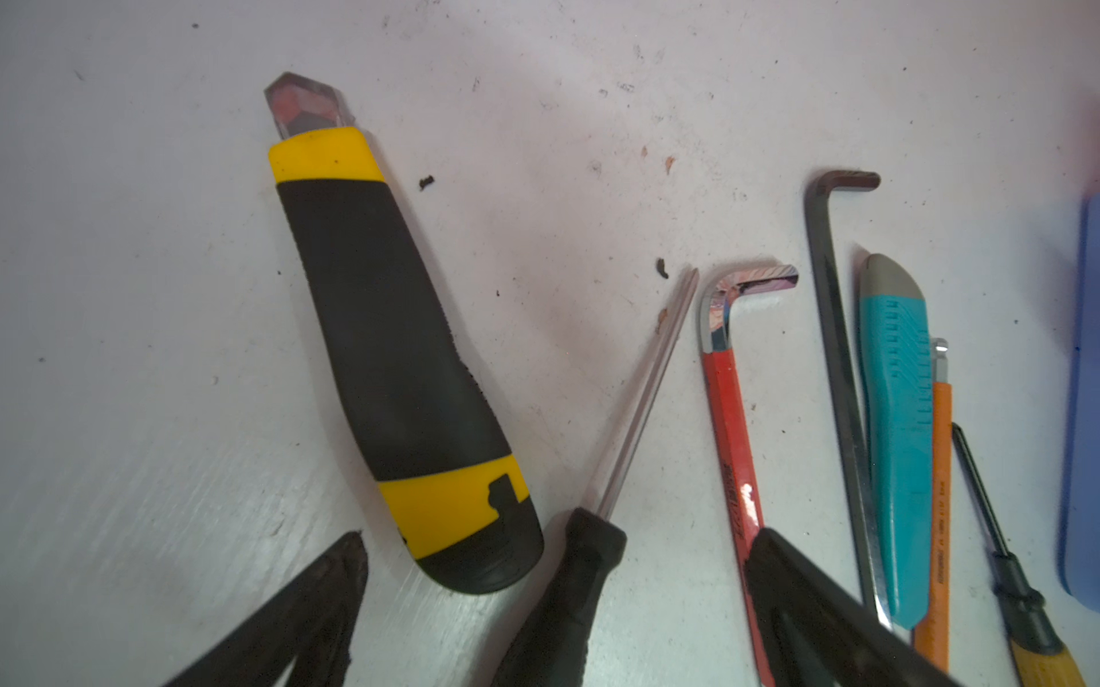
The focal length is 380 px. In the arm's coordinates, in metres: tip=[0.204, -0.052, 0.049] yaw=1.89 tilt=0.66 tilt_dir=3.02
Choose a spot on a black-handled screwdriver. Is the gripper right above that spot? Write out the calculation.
Black-handled screwdriver: pixel (574, 582)
Going straight down, the gripper lands at: (523, 524)
Offset right in the picture: about 0.017 m
Offset up in the picture: about -0.018 m
Picture right, in the arm's axes = (cos(yaw), sin(yaw)) = (cos(1.89), sin(1.89)) = (-0.314, 0.949)
Picture up, in the arm's axes = (-sin(yaw), cos(yaw)) = (-0.949, -0.314)
Move = offset right * picture right + offset up * picture up = 0.017 * (-0.314, 0.949) + (-0.018) * (-0.949, -0.314) = (0.012, 0.022) m
Target = tip + move = (0.204, -0.052) + (0.012, 0.022) = (0.216, -0.030) m
Distance to move = sqrt(0.012^2 + 0.022^2) = 0.025 m
Lined up (within 0.02 m)? 0.025 >= 0.02, so no
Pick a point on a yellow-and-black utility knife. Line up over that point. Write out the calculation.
Yellow-and-black utility knife: pixel (393, 356)
Going straight down, the gripper lands at: (523, 524)
Offset right in the picture: about -0.039 m
Offset up in the picture: about 0.048 m
Picture right, in the arm's axes = (cos(yaw), sin(yaw)) = (cos(1.89), sin(1.89)) = (-0.314, 0.949)
Picture up, in the arm's axes = (-sin(yaw), cos(yaw)) = (-0.949, -0.314)
Move = offset right * picture right + offset up * picture up = -0.039 * (-0.314, 0.949) + 0.048 * (-0.949, -0.314) = (-0.033, -0.052) m
Target = tip + move = (0.204, -0.052) + (-0.033, -0.052) = (0.171, -0.104) m
Distance to move = sqrt((-0.033)^2 + (-0.052)^2) = 0.062 m
Lined up before moving (within 0.02 m)? 0.062 >= 0.02, so no
